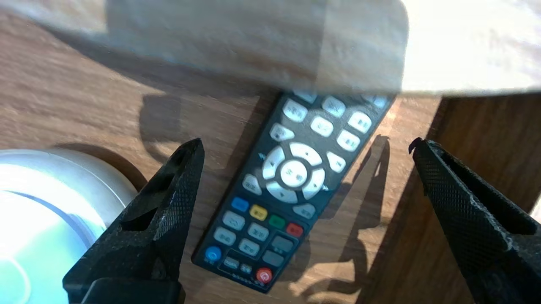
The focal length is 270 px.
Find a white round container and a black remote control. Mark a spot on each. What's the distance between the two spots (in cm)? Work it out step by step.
White round container: pixel (42, 211), depth ≈ 10.1 cm
Black remote control: pixel (291, 177), depth ≈ 13.1 cm
Offset across the image ≈ 9.6 cm
Depth offset = 13.1 - 10.1 = 3.0 cm
Straight-line distance = √(offset across the image² + depth offset²) = √(9.6² + 3.0²) = 10.1 cm
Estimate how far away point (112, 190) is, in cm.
11.8
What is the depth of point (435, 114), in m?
0.144
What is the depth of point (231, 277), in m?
0.149
